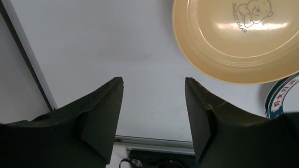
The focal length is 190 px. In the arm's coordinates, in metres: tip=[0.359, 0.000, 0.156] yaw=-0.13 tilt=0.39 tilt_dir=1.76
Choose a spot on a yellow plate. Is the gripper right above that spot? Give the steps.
Yellow plate: pixel (248, 12)
Where the gripper would land: (168, 21)
Error right in the picture ~ 0.098 m
Error up in the picture ~ 0.020 m
Picture right, in the arm's axes = (cos(yaw), sin(yaw)) = (cos(-0.13), sin(-0.13)) = (0.992, -0.130)
Picture up, in the arm's axes = (-sin(yaw), cos(yaw)) = (0.130, 0.992)
Move = error right * picture right + error up * picture up = 0.098 * (0.992, -0.130) + 0.020 * (0.130, 0.992) = (0.100, 0.007) m
Goal = tip + move = (0.359, 0.000) + (0.100, 0.007) = (0.459, 0.007) m
Length of the move = sqrt(0.100**2 + 0.007**2) = 0.100 m
Lined up (within 0.02 m)? 0.100 >= 0.02, so no
